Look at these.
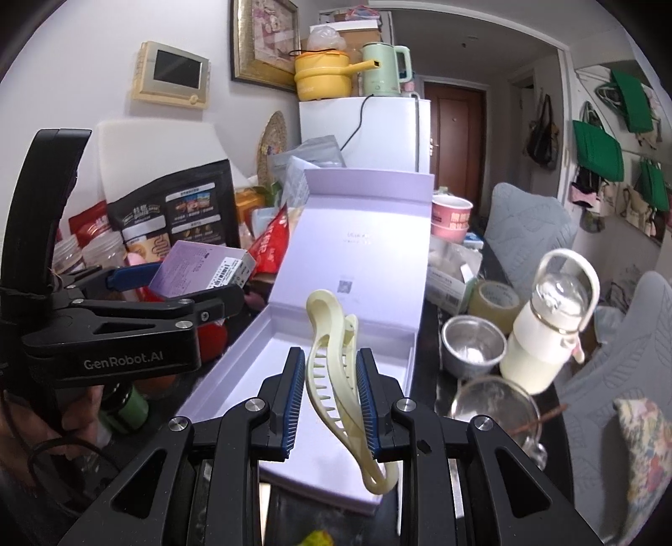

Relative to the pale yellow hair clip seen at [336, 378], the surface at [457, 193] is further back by 127.2 in.
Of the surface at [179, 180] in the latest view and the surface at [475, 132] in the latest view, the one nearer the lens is the surface at [179, 180] in the latest view.
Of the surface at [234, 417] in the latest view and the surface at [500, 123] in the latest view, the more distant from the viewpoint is the surface at [500, 123] in the latest view.
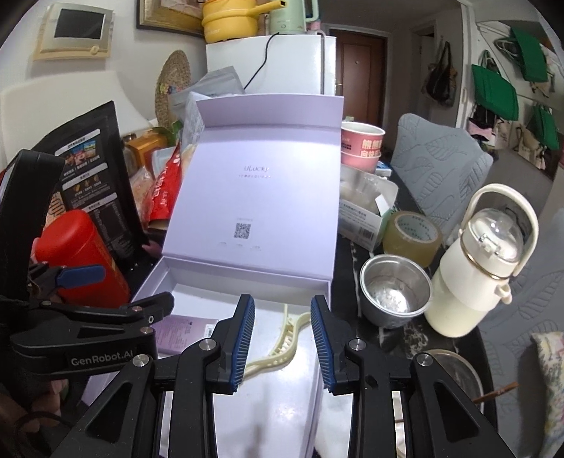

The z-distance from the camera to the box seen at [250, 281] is 10.5 in.
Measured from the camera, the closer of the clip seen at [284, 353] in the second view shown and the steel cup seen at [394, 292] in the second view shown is the clip.
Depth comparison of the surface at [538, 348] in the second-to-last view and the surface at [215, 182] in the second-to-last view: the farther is the surface at [215, 182] in the second-to-last view.
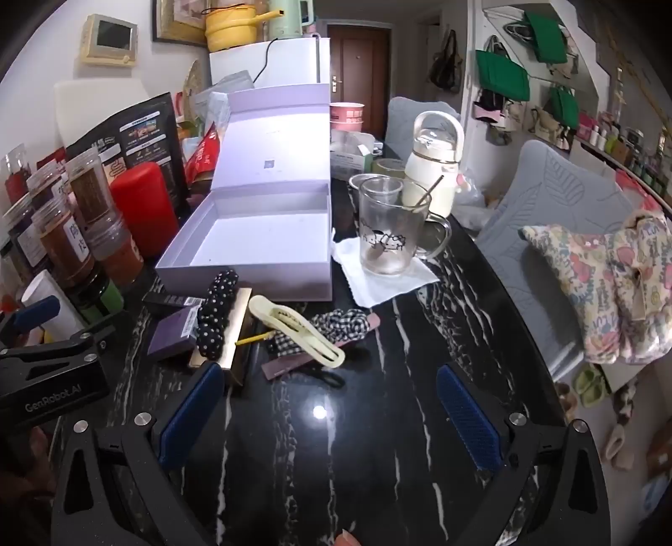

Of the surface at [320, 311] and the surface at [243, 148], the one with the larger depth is the surface at [243, 148].
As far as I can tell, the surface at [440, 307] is 11.8 in from the camera.
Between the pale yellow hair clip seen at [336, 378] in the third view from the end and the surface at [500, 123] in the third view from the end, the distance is 143.6 in.
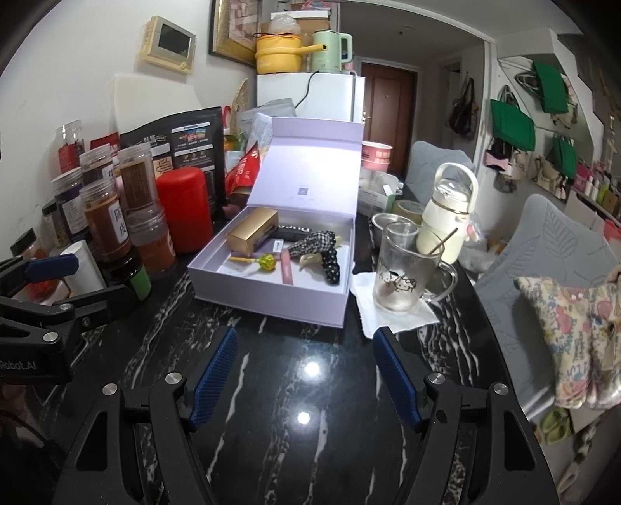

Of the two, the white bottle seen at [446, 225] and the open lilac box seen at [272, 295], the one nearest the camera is the open lilac box.
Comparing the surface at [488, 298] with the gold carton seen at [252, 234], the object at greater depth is the surface at [488, 298].
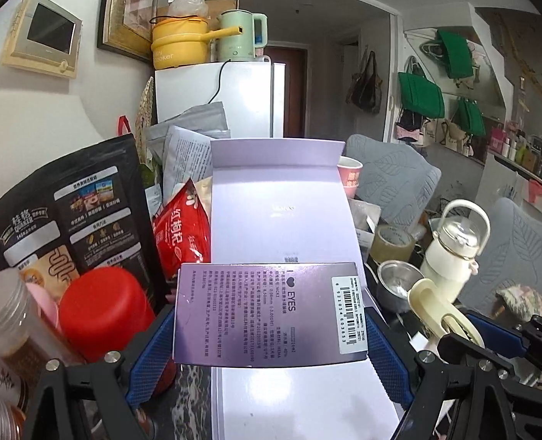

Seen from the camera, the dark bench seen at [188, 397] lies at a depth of 8.6 in.
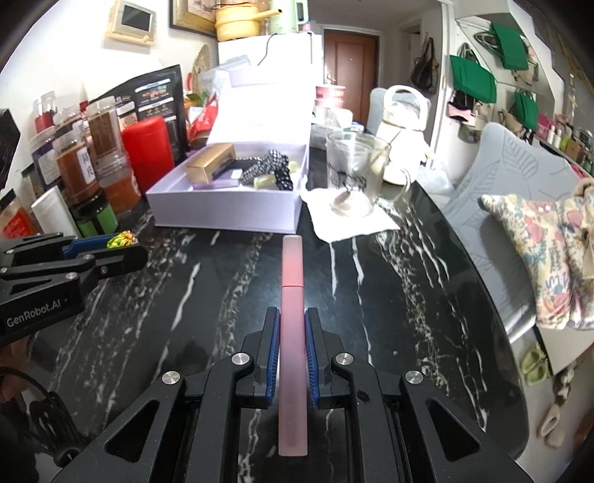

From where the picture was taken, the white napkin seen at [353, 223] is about 12.1 in away.
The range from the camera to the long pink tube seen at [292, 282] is 5.1 in.
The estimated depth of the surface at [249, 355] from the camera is 3.2 in.
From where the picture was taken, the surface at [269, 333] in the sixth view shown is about 3.8 in away.
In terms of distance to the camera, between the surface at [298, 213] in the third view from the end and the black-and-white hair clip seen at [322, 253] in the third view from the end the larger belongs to the surface at [298, 213] in the third view from the end.
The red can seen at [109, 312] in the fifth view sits 6.2 in from the camera.
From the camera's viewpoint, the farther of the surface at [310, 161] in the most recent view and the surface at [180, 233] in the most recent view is the surface at [310, 161] in the most recent view.
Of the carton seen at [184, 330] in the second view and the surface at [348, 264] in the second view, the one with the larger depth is the surface at [348, 264] in the second view.
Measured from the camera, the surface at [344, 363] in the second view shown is 2.7 in away.
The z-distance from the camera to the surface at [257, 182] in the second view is 11.5 in.
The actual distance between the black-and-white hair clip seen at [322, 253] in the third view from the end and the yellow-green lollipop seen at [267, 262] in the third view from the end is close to 3.6 in.
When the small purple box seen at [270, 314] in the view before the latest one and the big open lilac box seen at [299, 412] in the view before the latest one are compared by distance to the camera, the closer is the small purple box.
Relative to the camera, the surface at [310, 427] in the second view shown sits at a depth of 5.6 in.
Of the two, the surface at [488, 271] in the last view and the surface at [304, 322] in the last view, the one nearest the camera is the surface at [304, 322] in the last view.
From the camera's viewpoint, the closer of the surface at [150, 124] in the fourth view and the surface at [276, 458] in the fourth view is the surface at [276, 458] in the fourth view.
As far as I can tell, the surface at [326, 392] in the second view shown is 7.3 in from the camera.
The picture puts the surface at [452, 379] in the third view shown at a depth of 3.7 in.
